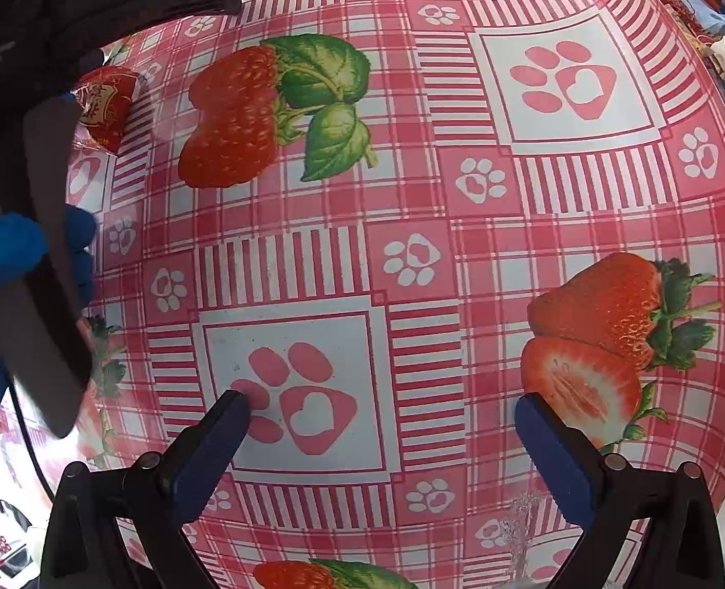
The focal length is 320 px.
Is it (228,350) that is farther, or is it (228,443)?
(228,350)

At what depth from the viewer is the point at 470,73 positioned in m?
0.121

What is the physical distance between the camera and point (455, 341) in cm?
12.2

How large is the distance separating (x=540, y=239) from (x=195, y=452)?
14.5cm

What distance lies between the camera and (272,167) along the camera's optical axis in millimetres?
129

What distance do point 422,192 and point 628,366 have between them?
12.9 centimetres

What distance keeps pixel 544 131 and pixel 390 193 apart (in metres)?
0.082

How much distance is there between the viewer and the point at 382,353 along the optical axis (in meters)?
0.124

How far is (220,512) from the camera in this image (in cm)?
13.1

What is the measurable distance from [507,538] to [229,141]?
9.74 inches

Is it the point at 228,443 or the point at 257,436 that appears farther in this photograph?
the point at 257,436

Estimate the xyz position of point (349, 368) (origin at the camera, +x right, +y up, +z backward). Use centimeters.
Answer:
(-0.5, -3.0, -12.6)

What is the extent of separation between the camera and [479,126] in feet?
0.398

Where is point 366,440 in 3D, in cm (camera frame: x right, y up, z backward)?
(0.1, -6.2, -12.5)

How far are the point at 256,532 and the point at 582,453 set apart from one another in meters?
0.163

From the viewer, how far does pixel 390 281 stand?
124mm

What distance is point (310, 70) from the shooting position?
12.8 cm

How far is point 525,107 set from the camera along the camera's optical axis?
0.118 metres

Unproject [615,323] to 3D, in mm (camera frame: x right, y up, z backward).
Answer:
(116, -13, -111)

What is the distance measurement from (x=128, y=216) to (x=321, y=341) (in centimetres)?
12.9

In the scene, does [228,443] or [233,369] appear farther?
[233,369]
